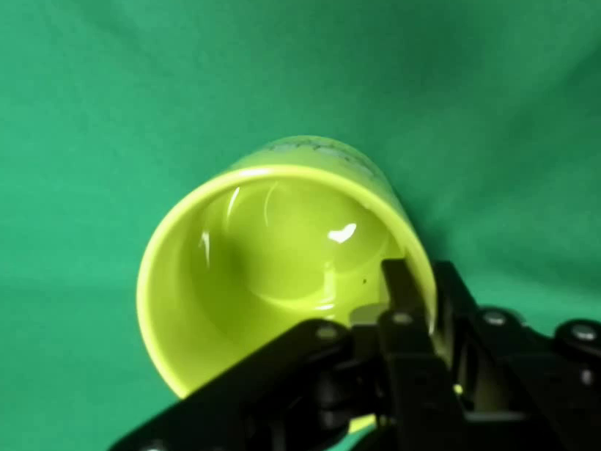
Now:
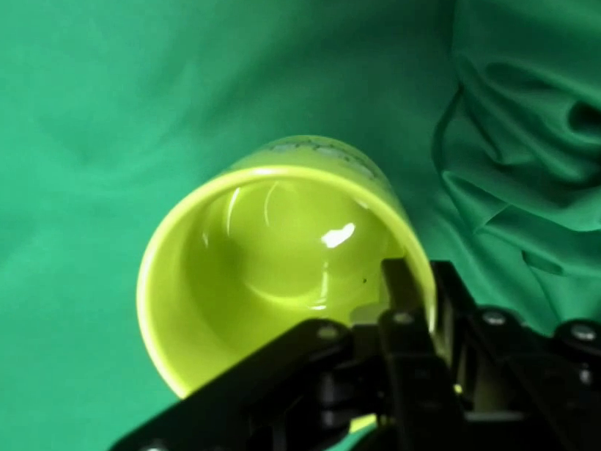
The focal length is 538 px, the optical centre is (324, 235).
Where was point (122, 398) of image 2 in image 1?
out of view
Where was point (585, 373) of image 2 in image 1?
on the gripper
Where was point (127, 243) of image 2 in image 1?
hidden
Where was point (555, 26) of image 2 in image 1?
out of view
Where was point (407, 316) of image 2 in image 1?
on the gripper
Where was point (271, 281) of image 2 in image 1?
moved
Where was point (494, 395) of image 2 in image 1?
on the gripper
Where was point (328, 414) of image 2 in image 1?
on the gripper
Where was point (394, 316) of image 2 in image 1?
on the gripper
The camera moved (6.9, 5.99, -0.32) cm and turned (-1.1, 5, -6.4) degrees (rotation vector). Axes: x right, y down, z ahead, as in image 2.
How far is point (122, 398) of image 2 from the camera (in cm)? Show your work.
Match in image 1: out of view, so can't triangulate
Estimated depth ≈ 29.6 cm
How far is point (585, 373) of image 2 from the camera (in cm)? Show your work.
Match in image 1: it moves with the camera, so can't triangulate
Estimated depth ≈ 11.2 cm
